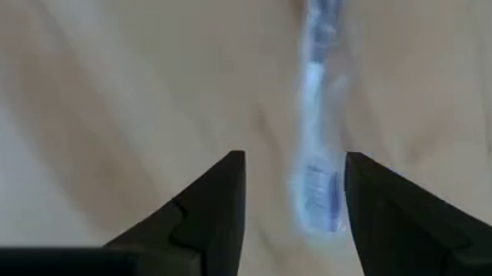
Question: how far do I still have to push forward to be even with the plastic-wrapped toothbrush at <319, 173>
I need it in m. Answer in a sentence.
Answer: Ignoring sideways offset, the plastic-wrapped toothbrush at <319, 173> is ahead of the fingertips along the gripper's axis by 0.041 m.

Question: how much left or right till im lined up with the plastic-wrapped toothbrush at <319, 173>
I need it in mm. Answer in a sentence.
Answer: Measured sideways from the fingers, the position of the plastic-wrapped toothbrush at <319, 173> is 14 mm to the right.

